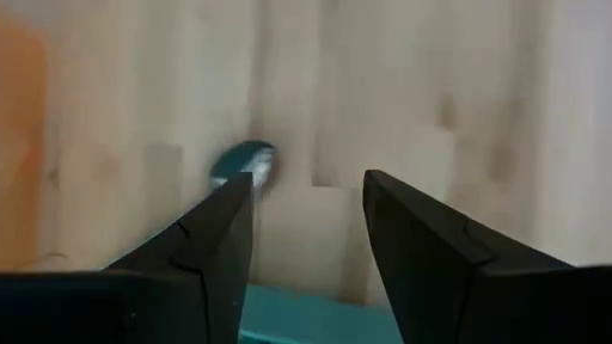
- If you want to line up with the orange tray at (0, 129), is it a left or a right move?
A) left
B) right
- A
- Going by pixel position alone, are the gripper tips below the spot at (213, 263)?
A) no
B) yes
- A
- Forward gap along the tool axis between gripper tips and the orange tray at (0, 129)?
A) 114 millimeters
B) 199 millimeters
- A
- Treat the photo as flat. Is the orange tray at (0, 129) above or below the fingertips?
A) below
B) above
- B
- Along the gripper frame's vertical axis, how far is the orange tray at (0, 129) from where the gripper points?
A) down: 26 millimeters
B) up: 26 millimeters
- A
